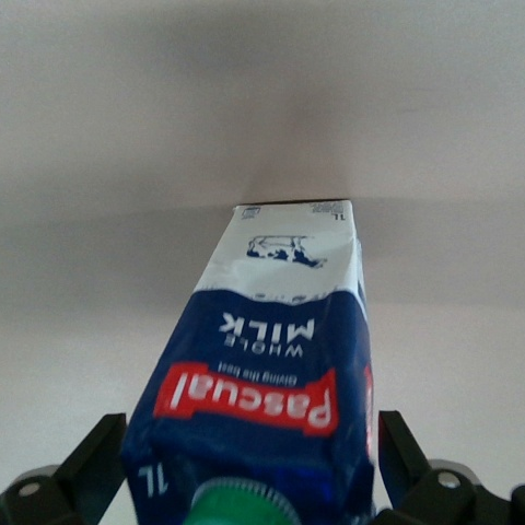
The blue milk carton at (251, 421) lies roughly 44 mm from the fingertips.
